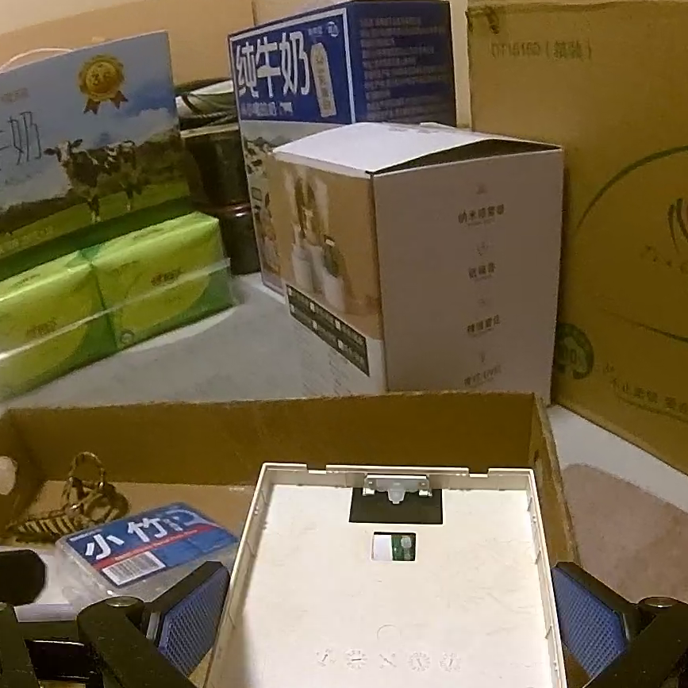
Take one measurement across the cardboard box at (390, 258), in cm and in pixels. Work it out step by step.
Physical span ≈ 17.2 cm
Edge pixels: (283, 257), (559, 261)
Span in the image = √((559 − 283)² + (261 − 257)²) = 276 px
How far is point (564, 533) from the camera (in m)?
0.224
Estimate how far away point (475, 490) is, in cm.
16.4
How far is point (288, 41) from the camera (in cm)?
39.0
